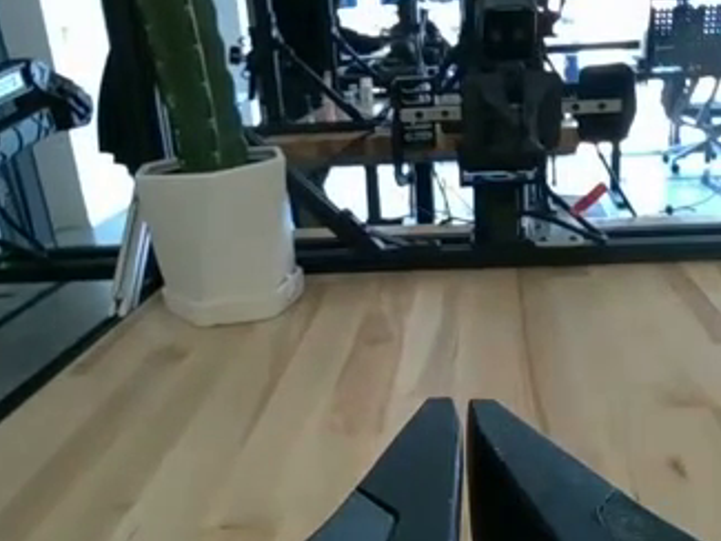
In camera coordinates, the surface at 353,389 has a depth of 0.524 m.
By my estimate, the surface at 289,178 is 0.751 m from the camera.
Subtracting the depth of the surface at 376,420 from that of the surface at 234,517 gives -0.087 m.
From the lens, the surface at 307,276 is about 0.786 m away.
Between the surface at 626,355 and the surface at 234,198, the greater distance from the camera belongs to the surface at 234,198.
